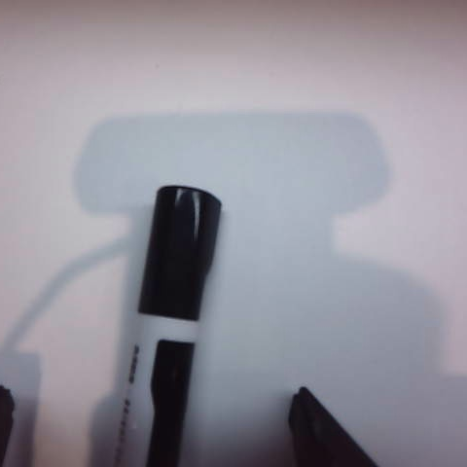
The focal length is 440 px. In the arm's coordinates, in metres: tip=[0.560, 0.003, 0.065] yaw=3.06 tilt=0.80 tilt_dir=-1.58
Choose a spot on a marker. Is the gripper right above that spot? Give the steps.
Marker: at (172, 321)
Going straight down, the gripper lands at: (156, 402)
Gap right in the picture: about 0.004 m
Gap up in the picture: about 0.017 m
Picture right, in the arm's axes = (cos(yaw), sin(yaw)) = (cos(3.06), sin(3.06)) = (-0.997, 0.082)
Picture up, in the arm's axes = (-sin(yaw), cos(yaw)) = (-0.082, -0.997)
Move = gap right * picture right + gap up * picture up = 0.004 * (-0.997, 0.082) + 0.017 * (-0.082, -0.997) = (-0.005, -0.017) m
Target = tip + move = (0.560, 0.003) + (-0.005, -0.017) = (0.555, -0.014) m
Length of the move = sqrt((-0.005)^2 + (-0.017)^2) = 0.018 m
Lined up (within 0.02 m)? 0.018 < 0.02, so yes
